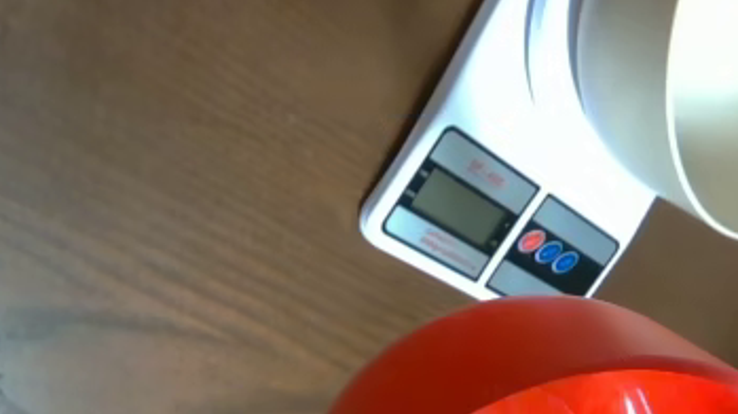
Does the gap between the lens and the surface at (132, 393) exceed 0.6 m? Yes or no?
no
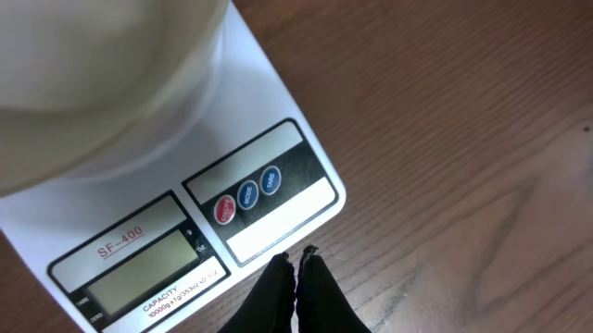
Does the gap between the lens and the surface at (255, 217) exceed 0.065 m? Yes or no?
yes
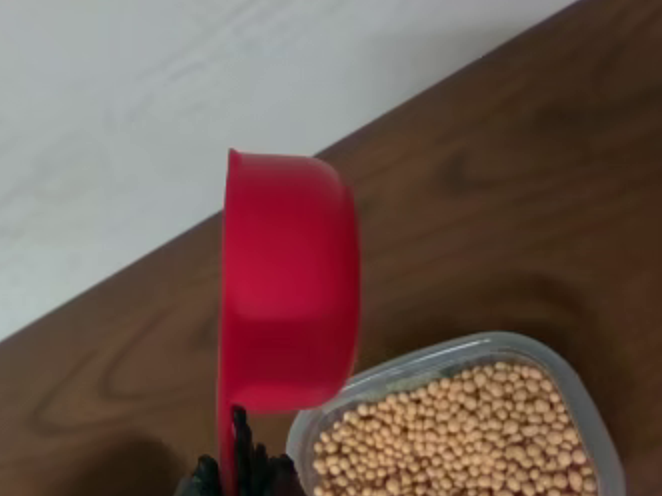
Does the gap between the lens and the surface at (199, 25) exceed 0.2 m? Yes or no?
yes
